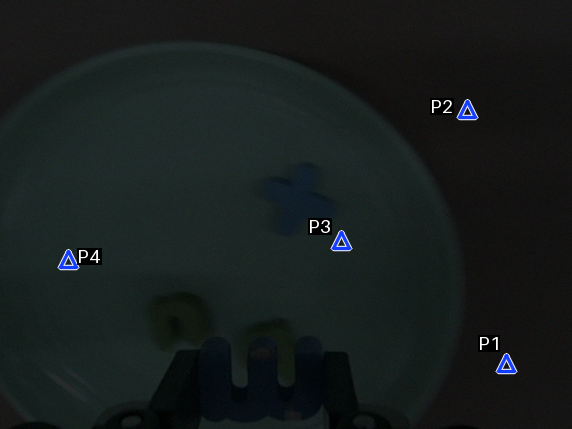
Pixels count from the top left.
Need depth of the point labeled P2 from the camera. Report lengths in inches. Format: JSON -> {"answer_in": 8.0}
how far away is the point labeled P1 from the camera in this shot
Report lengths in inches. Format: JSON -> {"answer_in": 9.4}
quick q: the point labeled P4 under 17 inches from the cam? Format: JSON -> {"answer": true}
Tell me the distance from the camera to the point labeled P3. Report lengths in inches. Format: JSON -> {"answer_in": 8.6}
